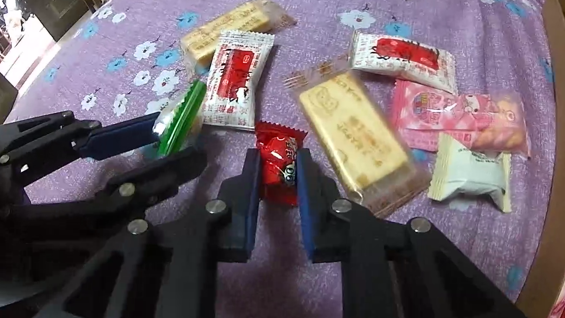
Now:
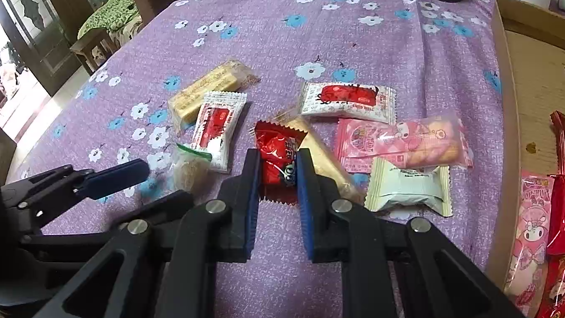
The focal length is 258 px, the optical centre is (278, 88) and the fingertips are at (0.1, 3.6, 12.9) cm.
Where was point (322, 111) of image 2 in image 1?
[379, 67]
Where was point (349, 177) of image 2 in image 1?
[409, 152]
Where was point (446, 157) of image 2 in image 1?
[511, 143]
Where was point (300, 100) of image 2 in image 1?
[350, 51]
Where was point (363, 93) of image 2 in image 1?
[424, 53]
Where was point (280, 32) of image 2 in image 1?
out of view
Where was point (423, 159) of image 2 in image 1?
[489, 142]
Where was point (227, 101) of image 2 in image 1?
[250, 42]
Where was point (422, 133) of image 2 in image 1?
[493, 112]
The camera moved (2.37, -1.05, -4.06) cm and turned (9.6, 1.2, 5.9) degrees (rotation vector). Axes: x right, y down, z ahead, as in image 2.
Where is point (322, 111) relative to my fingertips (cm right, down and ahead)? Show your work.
In image 1: (379, 67)
Lens distortion: too large to triangulate
Estimated depth ≈ 18.5 cm
Right of the camera = (x - centre x) × depth / focal length = (322 - 278) × 18.5 / 258 = 3.2 cm
Down from the camera = (y - centre y) × depth / focal length = (111 - 88) × 18.5 / 258 = 1.6 cm
Offset = (right, down, depth) - fingertips = (3.2, 1.6, 18.5) - (0.1, 3.6, 12.9) = (3.1, -2.0, 5.6) cm
Between the fingers? no
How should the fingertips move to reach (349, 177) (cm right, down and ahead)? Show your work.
In image 1: (409, 152)
Lens distortion: too large to triangulate
Estimated depth ≈ 14.7 cm
Right of the camera ≈ 4.3 cm
Down from the camera ≈ 5.4 cm
Offset = (right, down, depth) - fingertips = (4.3, 5.4, 14.7) - (0.1, 3.6, 12.9) = (4.2, 1.8, 1.8) cm
Between the fingers? no
